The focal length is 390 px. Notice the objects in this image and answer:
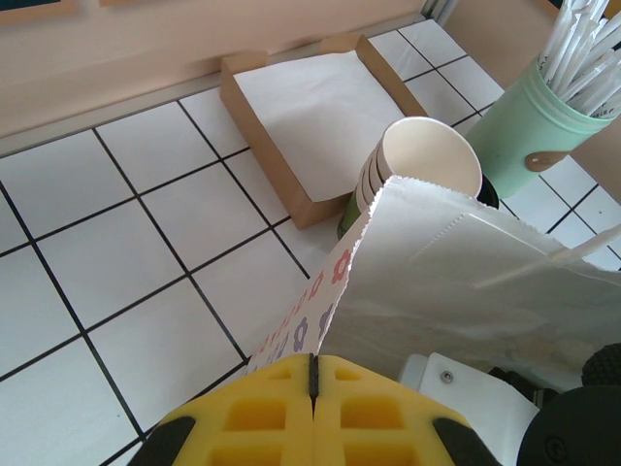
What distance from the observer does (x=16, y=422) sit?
0.945 ft

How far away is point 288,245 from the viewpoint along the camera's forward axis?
0.413m

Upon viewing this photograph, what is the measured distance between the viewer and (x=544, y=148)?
0.432 meters

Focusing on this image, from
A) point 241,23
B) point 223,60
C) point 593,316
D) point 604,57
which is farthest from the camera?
point 241,23

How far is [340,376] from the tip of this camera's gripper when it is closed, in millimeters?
14

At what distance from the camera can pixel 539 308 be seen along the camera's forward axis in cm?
19.4

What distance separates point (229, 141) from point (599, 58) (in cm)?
38.9

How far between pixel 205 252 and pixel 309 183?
13.3 cm

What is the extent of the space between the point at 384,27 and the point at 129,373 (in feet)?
2.082

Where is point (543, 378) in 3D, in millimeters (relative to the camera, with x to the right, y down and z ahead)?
(133, 81, 215)

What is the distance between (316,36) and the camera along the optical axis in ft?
1.918

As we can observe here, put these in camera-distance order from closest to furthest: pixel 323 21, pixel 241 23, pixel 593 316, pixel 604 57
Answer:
1. pixel 593 316
2. pixel 604 57
3. pixel 241 23
4. pixel 323 21

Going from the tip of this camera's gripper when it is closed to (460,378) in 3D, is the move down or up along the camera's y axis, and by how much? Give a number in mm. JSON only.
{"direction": "down", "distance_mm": 31}

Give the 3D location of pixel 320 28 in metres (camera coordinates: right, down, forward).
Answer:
(0.018, -0.312, 0.576)

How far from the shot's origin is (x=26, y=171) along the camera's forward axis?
374mm

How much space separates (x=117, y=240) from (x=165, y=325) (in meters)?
0.097

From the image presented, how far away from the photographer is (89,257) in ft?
1.161

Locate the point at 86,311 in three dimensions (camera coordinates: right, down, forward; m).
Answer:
(-0.195, 0.067, 0.334)

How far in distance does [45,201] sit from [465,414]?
1.296ft

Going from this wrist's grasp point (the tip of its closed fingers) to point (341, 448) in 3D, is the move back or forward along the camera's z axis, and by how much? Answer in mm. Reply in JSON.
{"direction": "back", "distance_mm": 37}

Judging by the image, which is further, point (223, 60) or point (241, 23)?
point (241, 23)

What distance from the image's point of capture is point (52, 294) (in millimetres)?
332

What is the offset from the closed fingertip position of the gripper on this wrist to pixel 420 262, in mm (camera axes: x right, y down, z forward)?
(54, -21, 96)

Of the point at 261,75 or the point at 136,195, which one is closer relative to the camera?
the point at 136,195

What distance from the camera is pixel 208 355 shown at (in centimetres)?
34.3

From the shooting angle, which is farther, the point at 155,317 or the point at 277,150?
the point at 277,150

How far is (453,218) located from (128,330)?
295mm
